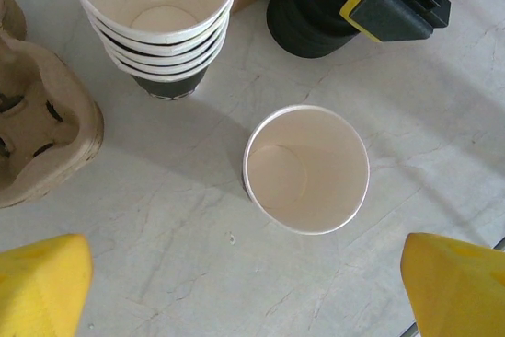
Query: On which side, left or right, of the fingers is the brown pulp cup carrier near x=18, y=107?
Options: left | right
Result: left
Query: Estimate how far from the lens the brown pulp cup carrier near x=18, y=107 is.
Options: 28.9 centimeters | 41.2 centimeters
Result: 28.9 centimeters
